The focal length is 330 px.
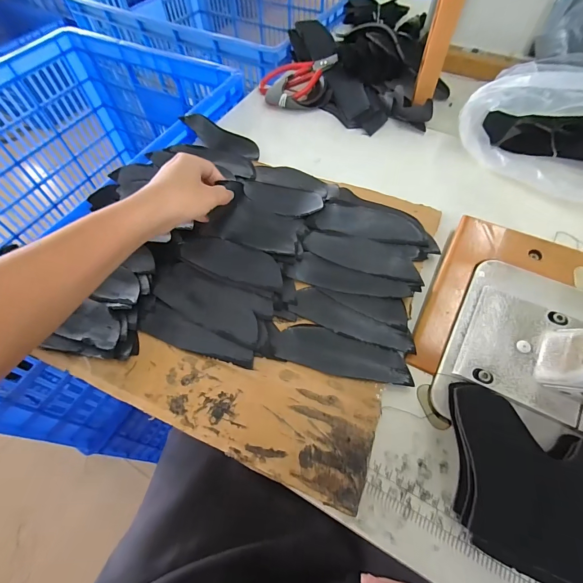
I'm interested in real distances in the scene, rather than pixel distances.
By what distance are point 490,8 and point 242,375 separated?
73.6cm

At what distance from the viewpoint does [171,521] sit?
407 millimetres

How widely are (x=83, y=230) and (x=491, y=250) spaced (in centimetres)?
39.3

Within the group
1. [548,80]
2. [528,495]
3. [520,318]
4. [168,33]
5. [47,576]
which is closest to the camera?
[528,495]

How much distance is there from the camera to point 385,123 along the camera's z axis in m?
0.525

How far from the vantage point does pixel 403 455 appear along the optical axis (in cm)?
28.4

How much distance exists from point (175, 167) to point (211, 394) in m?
0.215

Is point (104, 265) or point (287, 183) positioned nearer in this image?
point (104, 265)

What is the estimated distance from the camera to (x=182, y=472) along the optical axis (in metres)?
0.435

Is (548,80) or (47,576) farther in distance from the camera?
(47,576)

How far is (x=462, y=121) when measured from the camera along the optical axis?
1.488 ft

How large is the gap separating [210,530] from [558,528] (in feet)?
1.180

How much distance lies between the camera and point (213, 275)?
37.3cm

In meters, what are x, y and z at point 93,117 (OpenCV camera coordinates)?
(-0.501, -0.441, 0.827)

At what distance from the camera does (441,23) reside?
44.6 centimetres

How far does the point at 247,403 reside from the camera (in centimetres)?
30.5

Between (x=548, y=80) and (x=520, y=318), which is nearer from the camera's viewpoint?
(x=520, y=318)

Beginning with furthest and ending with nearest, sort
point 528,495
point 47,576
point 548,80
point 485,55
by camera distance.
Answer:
point 47,576, point 485,55, point 548,80, point 528,495

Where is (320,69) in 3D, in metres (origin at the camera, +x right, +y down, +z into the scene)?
(0.051, -0.383, 0.563)

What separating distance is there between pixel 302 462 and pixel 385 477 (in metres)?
0.071

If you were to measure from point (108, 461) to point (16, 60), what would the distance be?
1.039 metres

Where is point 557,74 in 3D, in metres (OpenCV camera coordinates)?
(0.303, -0.247, 0.373)

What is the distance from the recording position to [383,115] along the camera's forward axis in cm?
52.7
